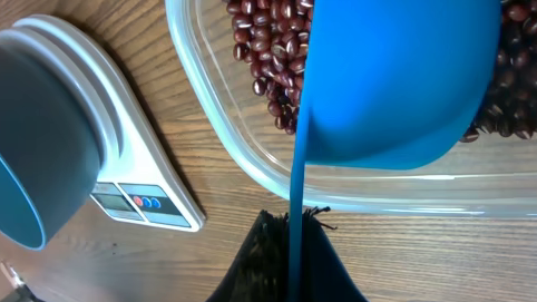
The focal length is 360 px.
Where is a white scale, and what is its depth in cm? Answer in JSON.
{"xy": [139, 193], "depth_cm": 33.2}
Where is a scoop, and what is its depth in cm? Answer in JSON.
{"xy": [407, 17], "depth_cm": 9.2}
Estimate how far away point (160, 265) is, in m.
0.44
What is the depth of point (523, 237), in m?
0.19
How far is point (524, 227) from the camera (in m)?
0.19
